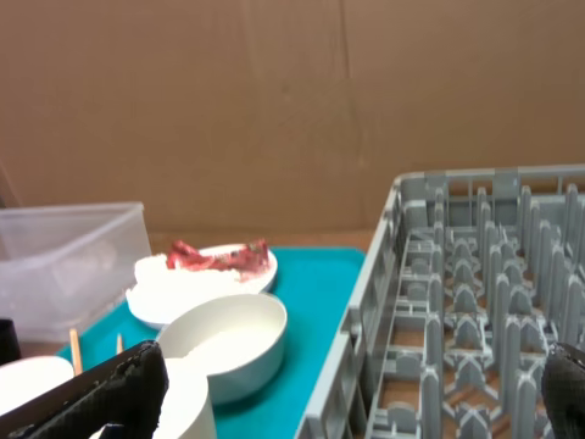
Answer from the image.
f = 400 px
1. does the tool need to go right to center on the white bowl at <21, 379>
[A] Yes
[B] No
B
2. Does pointing the jaws straight at the white bowl at <21, 379> require an upward or a downward shift in the gripper camera image?
[A] down
[B] up
A
3. How much reach is still needed along the approach axis to get level with the white bowl at <21, 379>?
[A] 96 mm
[B] 341 mm
[C] 181 mm
[D] 641 mm
C
